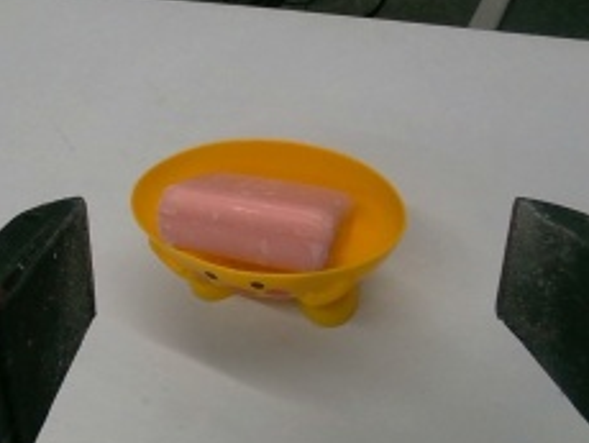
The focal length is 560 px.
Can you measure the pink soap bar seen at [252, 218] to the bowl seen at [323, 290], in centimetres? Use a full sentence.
Measured in 3D, the distance from the pink soap bar seen at [252, 218] to the bowl seen at [323, 290] is 4.2 centimetres.
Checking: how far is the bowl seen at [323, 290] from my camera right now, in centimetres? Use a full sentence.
In this image, the depth of the bowl seen at [323, 290] is roughly 22.9 centimetres.
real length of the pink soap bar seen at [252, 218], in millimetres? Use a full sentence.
Along its longest axis, the pink soap bar seen at [252, 218] measures 74 millimetres.
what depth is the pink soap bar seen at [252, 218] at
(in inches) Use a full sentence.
The depth of the pink soap bar seen at [252, 218] is 8.7 inches.
